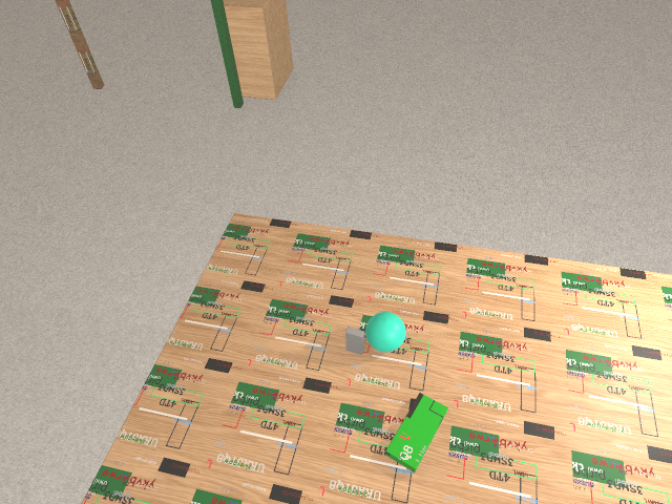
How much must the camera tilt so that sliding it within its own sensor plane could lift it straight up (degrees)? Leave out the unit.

48

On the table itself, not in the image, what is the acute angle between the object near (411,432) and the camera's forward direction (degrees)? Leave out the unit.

36

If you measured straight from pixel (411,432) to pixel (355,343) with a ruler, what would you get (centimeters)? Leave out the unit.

17

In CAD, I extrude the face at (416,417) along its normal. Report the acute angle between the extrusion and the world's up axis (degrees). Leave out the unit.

0

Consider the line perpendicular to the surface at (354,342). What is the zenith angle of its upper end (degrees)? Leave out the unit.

90

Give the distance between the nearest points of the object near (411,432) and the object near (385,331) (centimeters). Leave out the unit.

8

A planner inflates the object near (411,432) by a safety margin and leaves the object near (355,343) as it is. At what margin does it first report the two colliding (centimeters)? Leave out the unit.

12

